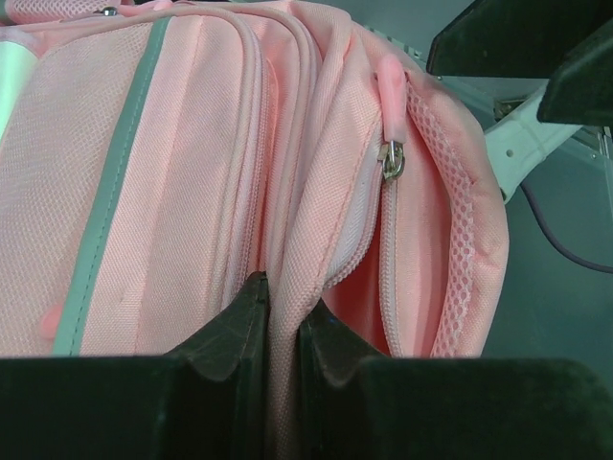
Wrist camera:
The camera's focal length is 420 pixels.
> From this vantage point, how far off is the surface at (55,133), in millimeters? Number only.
181
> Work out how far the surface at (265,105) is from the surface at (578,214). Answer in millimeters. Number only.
675
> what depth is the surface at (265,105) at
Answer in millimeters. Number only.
166
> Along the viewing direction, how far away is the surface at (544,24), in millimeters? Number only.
154
